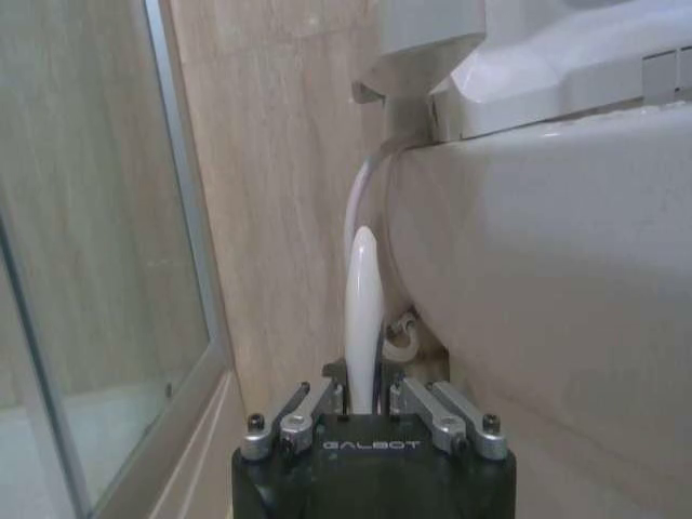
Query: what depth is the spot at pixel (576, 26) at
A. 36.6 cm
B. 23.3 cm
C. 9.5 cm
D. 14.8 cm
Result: A
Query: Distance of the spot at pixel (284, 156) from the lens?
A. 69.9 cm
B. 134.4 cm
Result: A
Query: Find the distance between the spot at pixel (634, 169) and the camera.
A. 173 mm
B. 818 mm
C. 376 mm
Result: A
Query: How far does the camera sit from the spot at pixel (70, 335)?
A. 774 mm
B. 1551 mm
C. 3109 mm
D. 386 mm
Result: D
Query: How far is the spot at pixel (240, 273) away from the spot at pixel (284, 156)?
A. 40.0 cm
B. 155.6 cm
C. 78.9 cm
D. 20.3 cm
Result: D
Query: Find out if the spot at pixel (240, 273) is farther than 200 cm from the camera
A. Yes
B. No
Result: B
